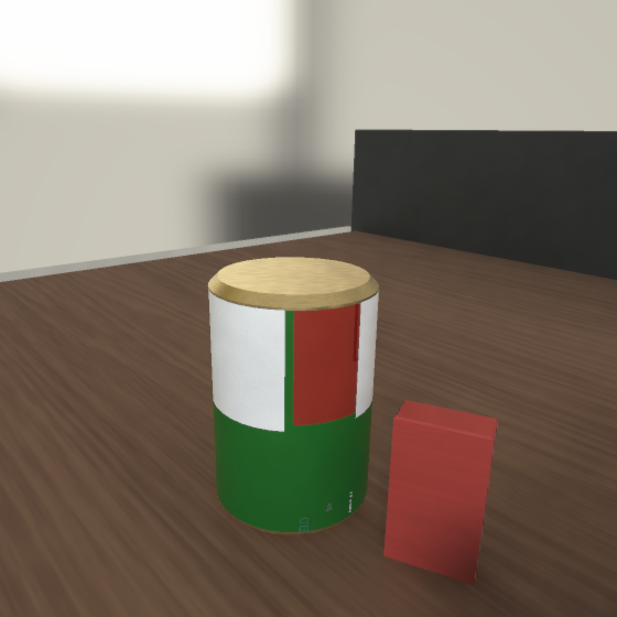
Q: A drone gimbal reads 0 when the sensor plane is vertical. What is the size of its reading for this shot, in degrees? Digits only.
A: 18
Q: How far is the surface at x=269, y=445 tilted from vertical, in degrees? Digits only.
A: 0
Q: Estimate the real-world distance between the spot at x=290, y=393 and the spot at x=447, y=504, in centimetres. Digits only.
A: 7.3
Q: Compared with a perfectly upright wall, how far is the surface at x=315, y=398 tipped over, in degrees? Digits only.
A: 0
